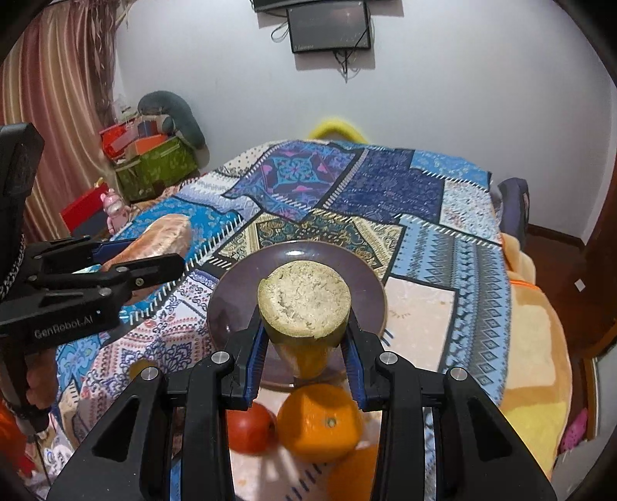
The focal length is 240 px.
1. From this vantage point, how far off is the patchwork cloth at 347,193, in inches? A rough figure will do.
17 in
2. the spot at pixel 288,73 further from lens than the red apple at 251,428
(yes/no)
Yes
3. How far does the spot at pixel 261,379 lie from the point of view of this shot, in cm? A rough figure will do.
19 cm
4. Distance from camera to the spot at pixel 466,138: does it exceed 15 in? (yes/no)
Yes
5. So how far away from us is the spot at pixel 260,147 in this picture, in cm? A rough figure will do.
56 cm
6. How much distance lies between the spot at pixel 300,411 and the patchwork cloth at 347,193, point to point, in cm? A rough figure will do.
39 cm
